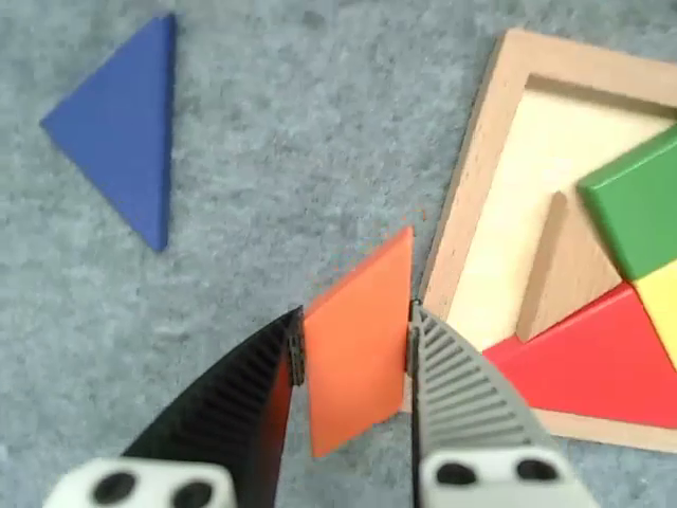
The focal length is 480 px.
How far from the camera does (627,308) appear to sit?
5.94 inches

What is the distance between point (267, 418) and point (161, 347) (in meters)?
0.09

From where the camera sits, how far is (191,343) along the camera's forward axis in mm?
168

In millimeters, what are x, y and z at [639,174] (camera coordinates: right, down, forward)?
(84, -23, 134)

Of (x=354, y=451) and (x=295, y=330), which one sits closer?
(x=295, y=330)

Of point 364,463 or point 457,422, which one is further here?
point 364,463

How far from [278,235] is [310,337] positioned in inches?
1.40

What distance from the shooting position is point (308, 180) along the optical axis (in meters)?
0.15

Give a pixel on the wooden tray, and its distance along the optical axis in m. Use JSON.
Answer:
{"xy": [465, 211], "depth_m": 0.141}

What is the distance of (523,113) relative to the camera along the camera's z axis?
136 millimetres

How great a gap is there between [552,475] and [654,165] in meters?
0.10

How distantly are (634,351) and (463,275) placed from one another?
0.06m

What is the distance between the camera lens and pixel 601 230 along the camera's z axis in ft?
0.47

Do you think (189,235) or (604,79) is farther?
(189,235)

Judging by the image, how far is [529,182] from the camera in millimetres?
143

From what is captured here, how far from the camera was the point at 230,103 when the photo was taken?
0.452 ft

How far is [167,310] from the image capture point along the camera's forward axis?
0.534 feet

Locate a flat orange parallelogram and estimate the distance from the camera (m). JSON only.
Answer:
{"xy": [359, 344], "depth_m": 0.137}

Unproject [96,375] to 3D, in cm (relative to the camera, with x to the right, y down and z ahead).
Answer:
(-8.7, 4.3, 17.3)
